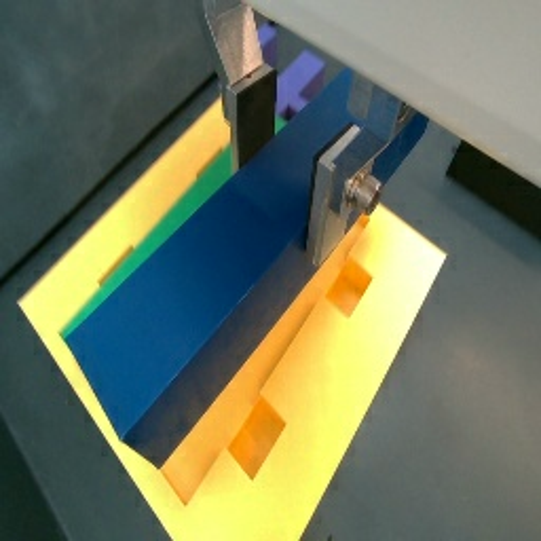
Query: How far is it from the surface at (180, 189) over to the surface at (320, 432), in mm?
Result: 184 mm
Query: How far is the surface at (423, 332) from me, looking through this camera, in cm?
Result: 28.4 cm
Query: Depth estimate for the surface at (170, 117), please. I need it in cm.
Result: 39.3 cm
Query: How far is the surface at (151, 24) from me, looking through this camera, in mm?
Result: 364 mm
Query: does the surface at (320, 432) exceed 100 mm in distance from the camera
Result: yes
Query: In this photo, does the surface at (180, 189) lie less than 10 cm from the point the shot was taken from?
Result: no
